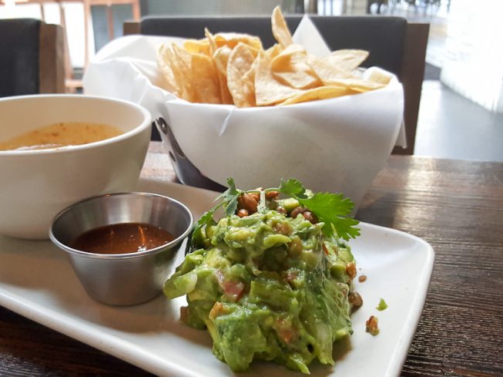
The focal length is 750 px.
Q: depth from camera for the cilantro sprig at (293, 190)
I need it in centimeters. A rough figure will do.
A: 35 cm.
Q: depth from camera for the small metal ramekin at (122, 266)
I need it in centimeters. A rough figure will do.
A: 33 cm.
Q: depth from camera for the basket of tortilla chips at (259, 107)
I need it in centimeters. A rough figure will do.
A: 42 cm.
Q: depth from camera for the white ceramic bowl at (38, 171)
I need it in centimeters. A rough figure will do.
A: 36 cm.
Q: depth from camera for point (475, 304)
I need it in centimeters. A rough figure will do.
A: 35 cm.
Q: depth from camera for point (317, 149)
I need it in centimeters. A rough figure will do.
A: 42 cm.
